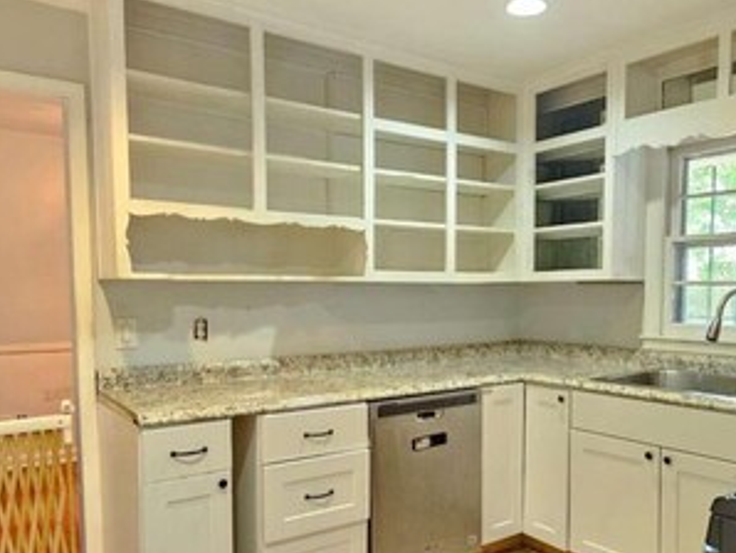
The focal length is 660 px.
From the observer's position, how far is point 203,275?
275 cm

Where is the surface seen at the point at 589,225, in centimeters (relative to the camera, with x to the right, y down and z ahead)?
(113, -24, 328)

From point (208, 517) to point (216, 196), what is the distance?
1387 mm

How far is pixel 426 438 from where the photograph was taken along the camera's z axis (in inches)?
106

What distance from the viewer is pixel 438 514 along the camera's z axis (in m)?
2.74

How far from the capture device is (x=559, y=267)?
350 centimetres

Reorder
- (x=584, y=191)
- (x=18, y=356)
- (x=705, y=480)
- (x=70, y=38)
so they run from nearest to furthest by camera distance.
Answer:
(x=705, y=480), (x=70, y=38), (x=584, y=191), (x=18, y=356)

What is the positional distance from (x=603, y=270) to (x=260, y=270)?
64.8 inches

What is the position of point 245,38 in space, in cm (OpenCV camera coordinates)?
(-49, -98, 292)

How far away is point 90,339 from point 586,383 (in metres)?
2.03

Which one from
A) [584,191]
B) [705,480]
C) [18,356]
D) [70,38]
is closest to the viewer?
[705,480]

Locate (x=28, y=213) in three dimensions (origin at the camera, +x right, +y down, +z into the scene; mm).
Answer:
(-2443, -423, 5117)

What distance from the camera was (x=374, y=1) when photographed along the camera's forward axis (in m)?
2.72

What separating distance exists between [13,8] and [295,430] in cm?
185

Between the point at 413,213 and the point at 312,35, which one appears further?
the point at 413,213

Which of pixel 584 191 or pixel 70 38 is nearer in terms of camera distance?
pixel 70 38

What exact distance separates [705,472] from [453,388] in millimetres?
1040

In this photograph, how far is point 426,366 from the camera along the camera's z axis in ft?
11.1

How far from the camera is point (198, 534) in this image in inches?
88.6

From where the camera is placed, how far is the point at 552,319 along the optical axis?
12.3 ft

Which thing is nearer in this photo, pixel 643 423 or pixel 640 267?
pixel 643 423

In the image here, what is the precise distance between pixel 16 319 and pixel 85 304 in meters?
2.79

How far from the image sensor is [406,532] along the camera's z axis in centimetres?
265
